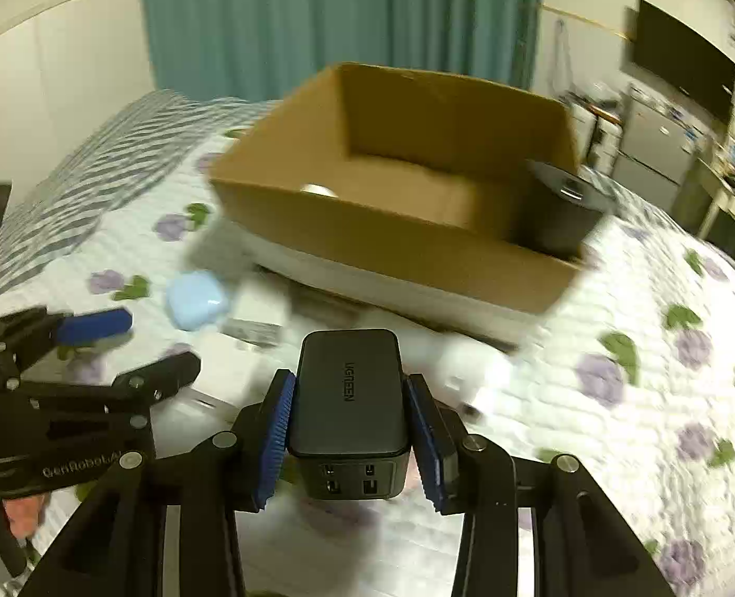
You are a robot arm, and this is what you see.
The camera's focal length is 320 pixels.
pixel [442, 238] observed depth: 0.14 m.
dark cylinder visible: Yes.
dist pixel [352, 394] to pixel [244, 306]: 0.14 m.
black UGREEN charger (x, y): [350, 405]
